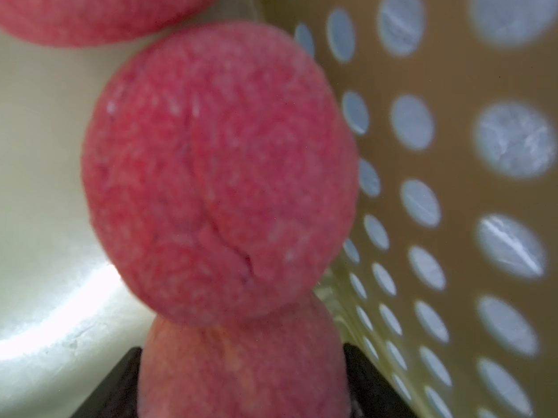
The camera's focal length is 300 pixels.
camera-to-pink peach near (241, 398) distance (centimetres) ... 6
